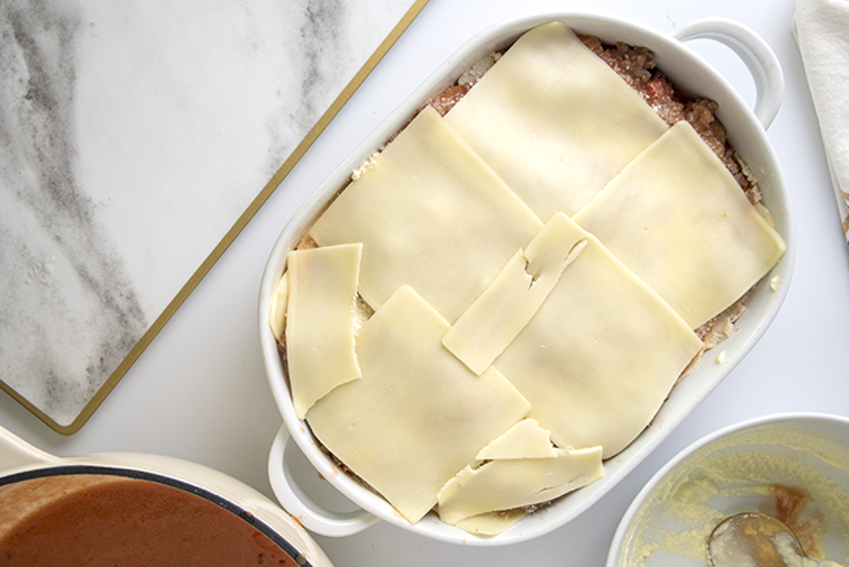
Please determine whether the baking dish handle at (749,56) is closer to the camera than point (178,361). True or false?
true
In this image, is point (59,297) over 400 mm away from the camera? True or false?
true
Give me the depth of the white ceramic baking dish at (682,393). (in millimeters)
It's 420 mm away.
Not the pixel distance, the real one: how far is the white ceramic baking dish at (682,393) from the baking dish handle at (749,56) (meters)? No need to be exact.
About 0.20 m.
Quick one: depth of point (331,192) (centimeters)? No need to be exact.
Roughly 41 cm.
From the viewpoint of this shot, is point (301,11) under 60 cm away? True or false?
true
